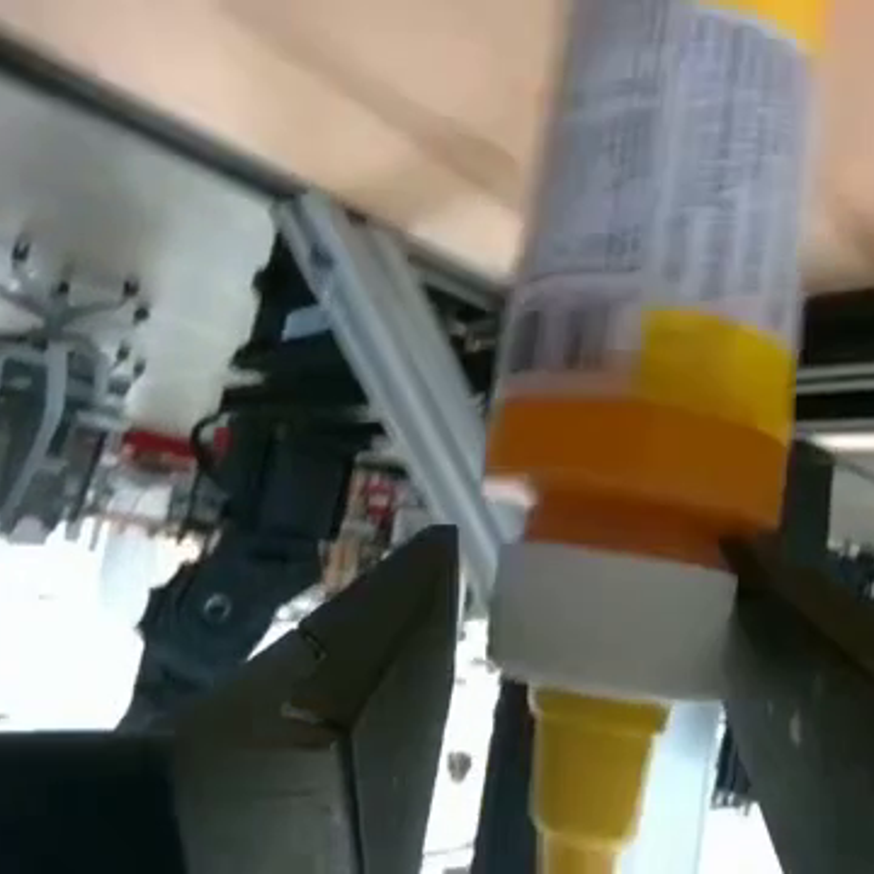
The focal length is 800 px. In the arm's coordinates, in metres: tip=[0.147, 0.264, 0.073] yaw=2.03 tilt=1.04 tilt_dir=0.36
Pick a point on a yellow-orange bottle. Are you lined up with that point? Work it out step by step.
Yellow-orange bottle: pixel (659, 222)
Where the gripper would land, going straight down: (670, 45)
Error right in the image ≈ -0.001 m
Error up in the image ≈ 0.025 m (measured in the arm's xy plane; from this camera angle, the point appears below the landing spot)
Image right, in the arm's axes = (cos(yaw), sin(yaw)) = (cos(2.03), sin(2.03)) = (-0.443, 0.896)
Image up, in the arm's axes = (-sin(yaw), cos(yaw)) = (-0.896, -0.443)
Move = error right × image right + error up × image up = -0.001 × (-0.443, 0.896) + 0.025 × (-0.896, -0.443) = (-0.022, -0.012) m
Target = tip + move = (0.147, 0.264) + (-0.022, -0.012) = (0.125, 0.252) m
Distance to move = √((-0.022)² + (-0.012)²) = 0.025 m
Lined up (within 0.02 m)? 0.025 ≥ 0.02, so no
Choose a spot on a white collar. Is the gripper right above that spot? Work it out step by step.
White collar: pixel (525, 617)
Where the gripper would land, going straight down: (670, 45)
Error right in the image ≈ -0.009 m
Error up in the image ≈ 0.019 m (measured in the arm's xy plane; from this camera angle, the point appears below the landing spot)
Image right, in the arm's axes = (cos(yaw), sin(yaw)) = (cos(2.03), sin(2.03)) = (-0.443, 0.896)
Image up, in the arm's axes = (-sin(yaw), cos(yaw)) = (-0.896, -0.443)
Move = error right × image right + error up × image up = -0.009 × (-0.443, 0.896) + 0.019 × (-0.896, -0.443) = (-0.013, -0.016) m
Target = tip + move = (0.147, 0.264) + (-0.013, -0.016) = (0.134, 0.248) m
Distance to move = √((-0.013)² + (-0.016)²) = 0.021 m
Lined up (within 0.02 m)? 0.021 ≥ 0.02, so no
